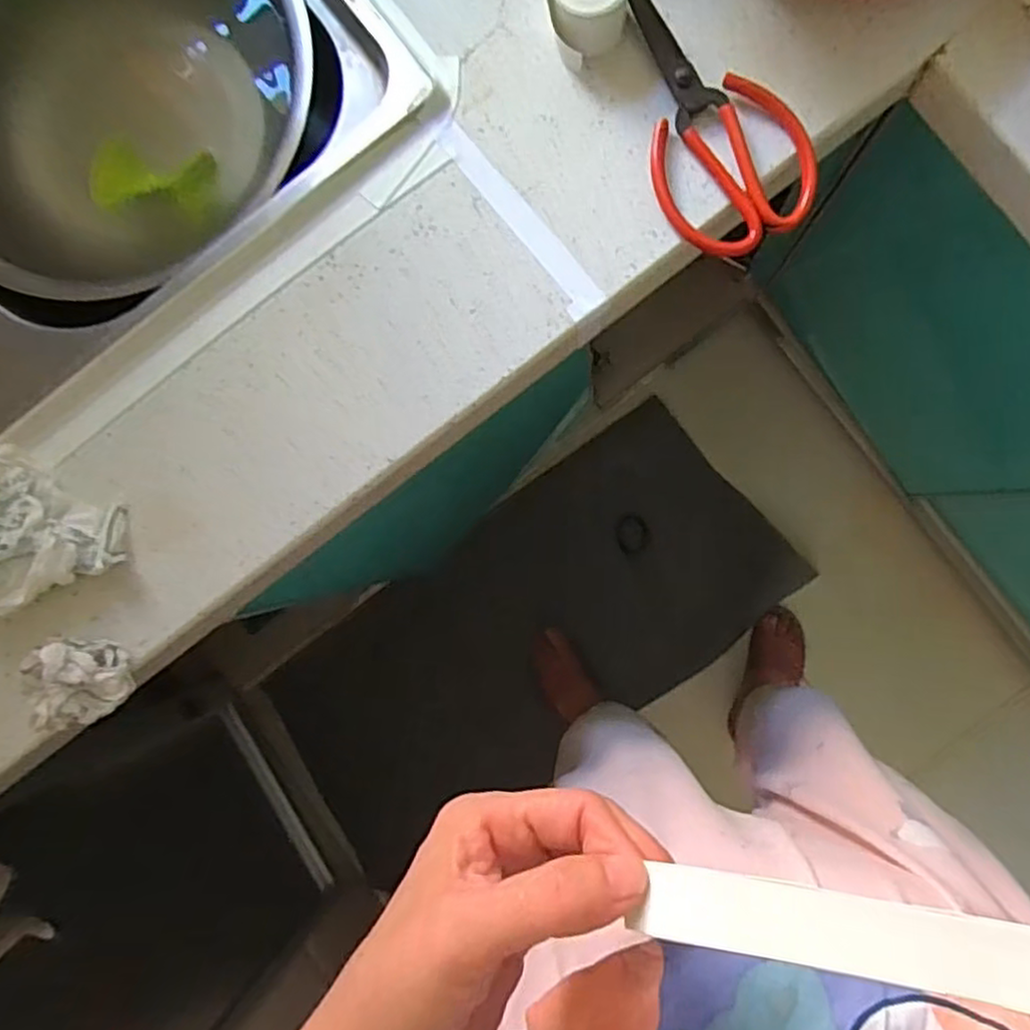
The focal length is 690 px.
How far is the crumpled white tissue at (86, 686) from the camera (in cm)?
43.7
